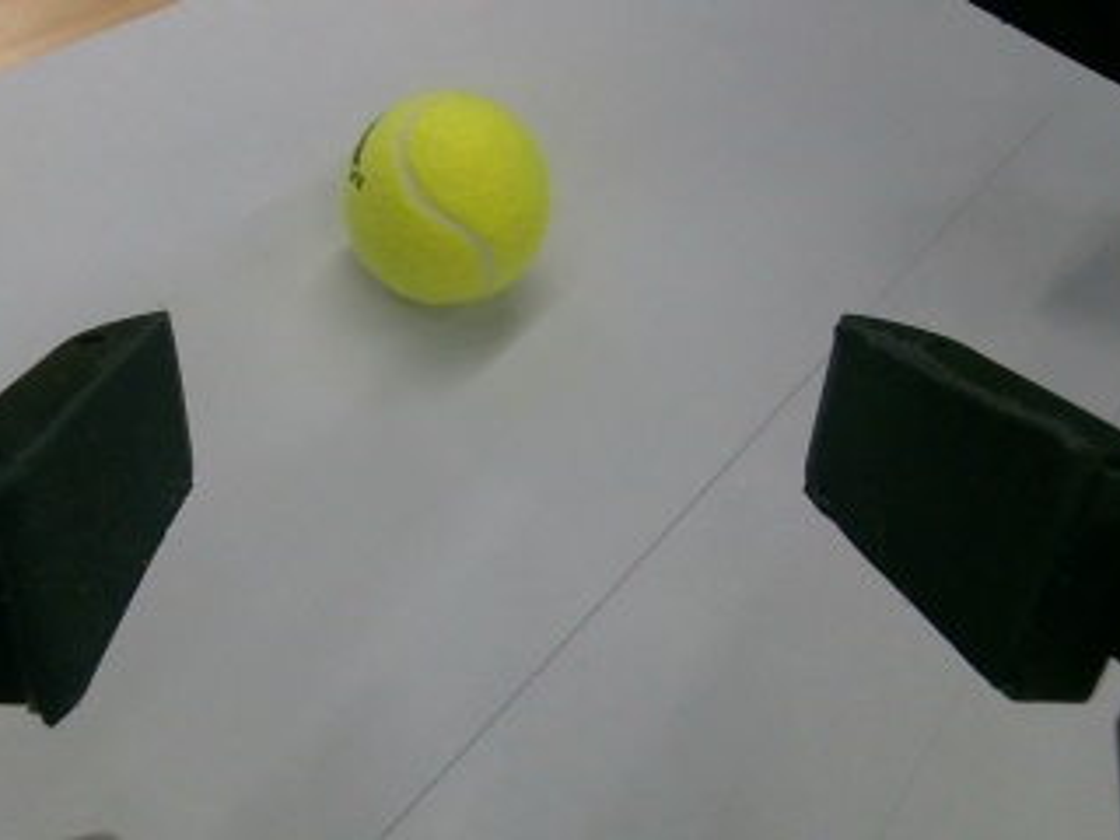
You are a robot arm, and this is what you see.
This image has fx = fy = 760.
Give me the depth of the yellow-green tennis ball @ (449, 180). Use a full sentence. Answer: In this image, the depth of the yellow-green tennis ball @ (449, 180) is roughly 21.7 centimeters.
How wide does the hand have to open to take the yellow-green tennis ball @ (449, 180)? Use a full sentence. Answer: A gripper closing on the yellow-green tennis ball @ (449, 180) needs an opening of about 6.2 centimeters.
